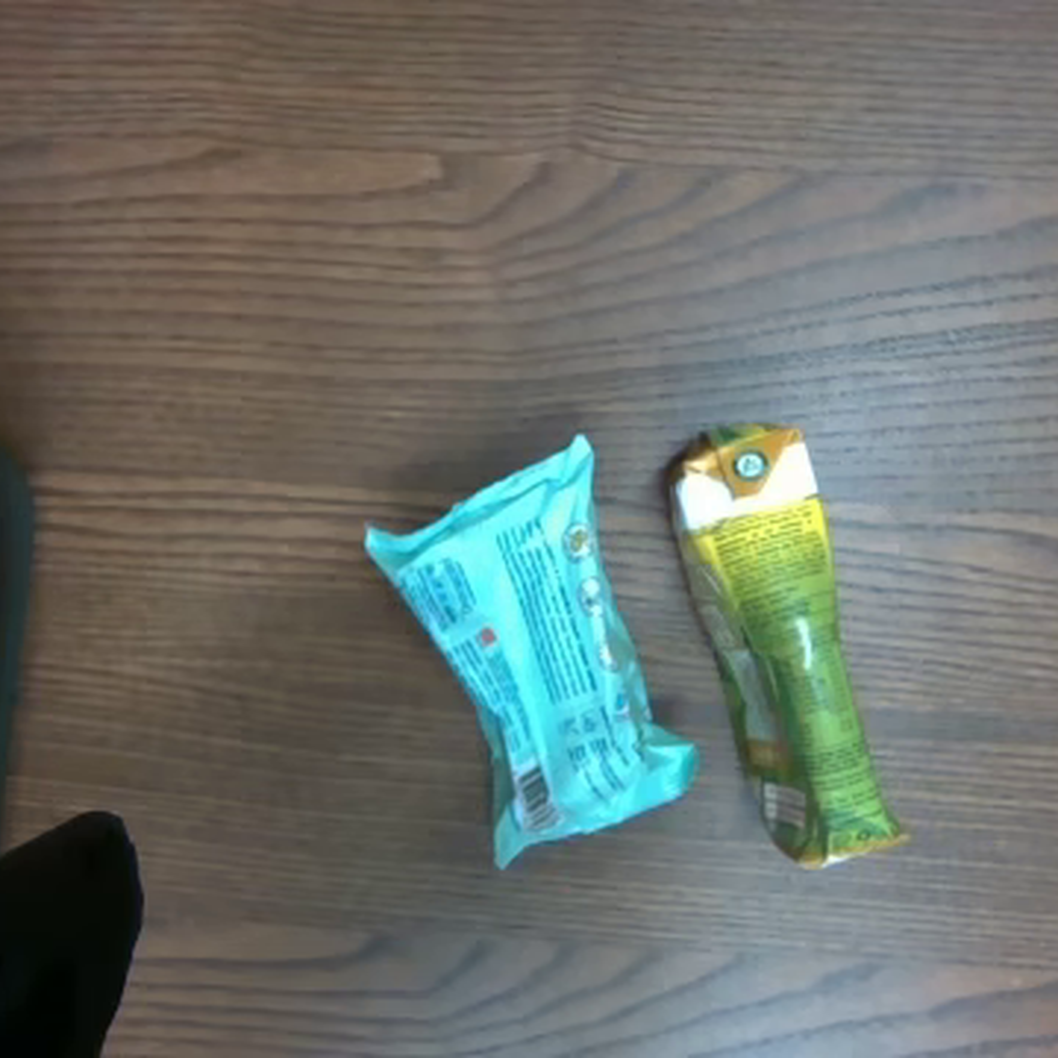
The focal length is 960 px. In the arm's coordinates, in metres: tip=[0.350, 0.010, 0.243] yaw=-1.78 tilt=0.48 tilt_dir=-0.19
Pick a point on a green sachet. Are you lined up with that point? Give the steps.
Green sachet: at (780, 639)
Spot straight below the gripper: (623, 649)
Gap right in the image ≈ 0.048 m
Gap up in the image ≈ 0.007 m
Image right, in the arm's axes = (cos(yaw), sin(yaw)) = (cos(-1.78), sin(-1.78)) = (-0.208, -0.978)
Image up, in the arm's axes = (-sin(yaw), cos(yaw)) = (0.978, -0.208)
Move = gap right × image right + gap up × image up = 0.048 × (-0.208, -0.978) + 0.007 × (0.978, -0.208) = (-0.003, -0.048) m
Target = tip + move = (0.350, 0.010) + (-0.003, -0.048) = (0.347, -0.038) m
Distance to move = √((-0.003)² + (-0.048)²) = 0.048 m
Lined up (within 0.02 m)? 0.048 ≥ 0.02, so no
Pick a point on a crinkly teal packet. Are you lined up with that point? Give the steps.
Crinkly teal packet: at (533, 653)
Spot straight below the gripper: (623, 649)
Gap right in the image ≈ -0.029 m
Gap up in the image ≈ -0.002 m
Image right, in the arm's axes = (cos(yaw), sin(yaw)) = (cos(-1.78), sin(-1.78)) = (-0.208, -0.978)
Image up, in the arm's axes = (-sin(yaw), cos(yaw)) = (0.978, -0.208)
Move = gap right × image right + gap up × image up = -0.029 × (-0.208, -0.978) + (-0.002) × (0.978, -0.208) = (0.004, 0.029) m
Target = tip + move = (0.350, 0.010) + (0.004, 0.029) = (0.354, 0.039) m
Distance to move = √(0.004² + 0.029²) = 0.029 m
Lined up (within 0.02 m)? 0.029 ≥ 0.02, so no
